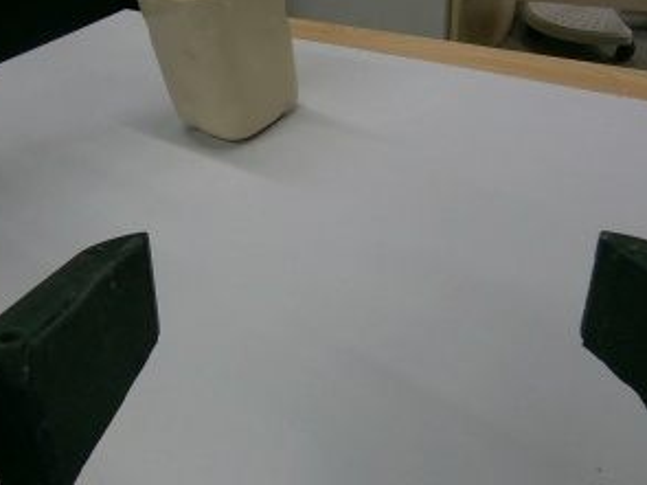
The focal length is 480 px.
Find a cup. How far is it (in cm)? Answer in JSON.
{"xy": [211, 3], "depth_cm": 28.6}
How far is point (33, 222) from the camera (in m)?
0.312
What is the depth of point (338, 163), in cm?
32.8
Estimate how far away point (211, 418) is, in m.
0.200
